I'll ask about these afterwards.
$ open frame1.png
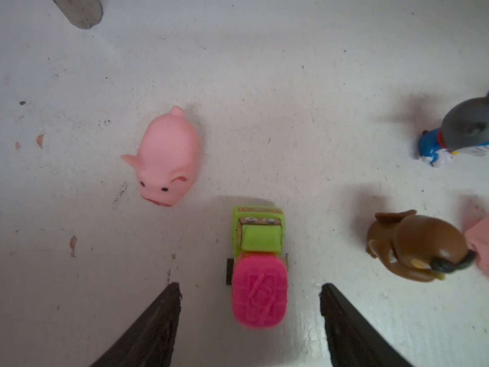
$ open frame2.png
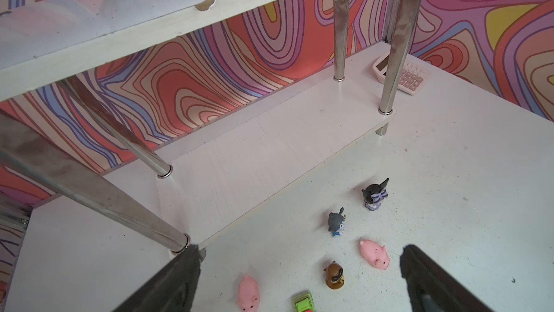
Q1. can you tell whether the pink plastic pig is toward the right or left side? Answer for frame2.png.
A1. right

